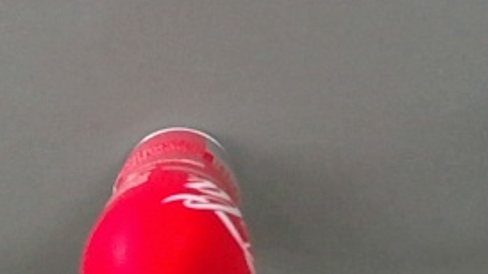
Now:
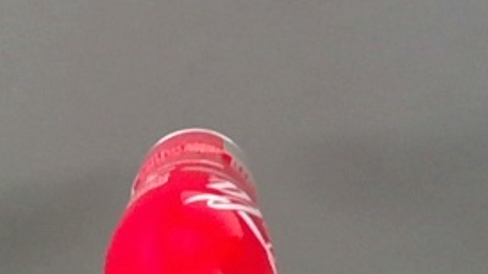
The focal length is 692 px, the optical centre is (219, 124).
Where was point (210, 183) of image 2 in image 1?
moved
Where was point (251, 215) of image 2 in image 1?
moved
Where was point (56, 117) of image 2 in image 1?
[147, 33]
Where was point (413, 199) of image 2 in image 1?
out of view
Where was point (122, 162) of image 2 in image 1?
[259, 99]
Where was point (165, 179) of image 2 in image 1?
moved
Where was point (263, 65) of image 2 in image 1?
out of view
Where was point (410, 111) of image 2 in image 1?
out of view
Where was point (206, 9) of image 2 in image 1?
out of view
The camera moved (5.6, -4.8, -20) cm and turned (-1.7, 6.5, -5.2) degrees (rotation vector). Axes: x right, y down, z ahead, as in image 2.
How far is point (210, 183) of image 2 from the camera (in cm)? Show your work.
Match in image 1: it moved, so can't triangulate
Depth: about 19.3 cm
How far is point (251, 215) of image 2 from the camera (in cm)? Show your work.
Match in image 1: it moved, so can't triangulate
Depth: about 18.9 cm
